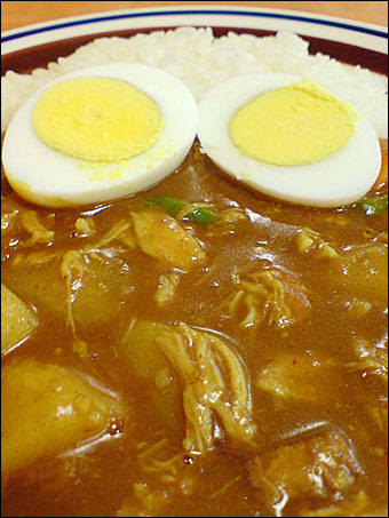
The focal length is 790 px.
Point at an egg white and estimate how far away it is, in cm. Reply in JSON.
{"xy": [283, 178], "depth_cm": 21.2}
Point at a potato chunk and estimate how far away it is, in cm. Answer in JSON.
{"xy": [307, 470], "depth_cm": 16.8}
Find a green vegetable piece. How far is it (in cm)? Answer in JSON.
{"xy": [180, 206], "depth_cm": 21.2}
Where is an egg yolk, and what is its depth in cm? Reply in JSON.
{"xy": [97, 119], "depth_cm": 21.6}
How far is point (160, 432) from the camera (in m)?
0.175
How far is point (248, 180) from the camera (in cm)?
21.5
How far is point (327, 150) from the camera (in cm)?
21.6
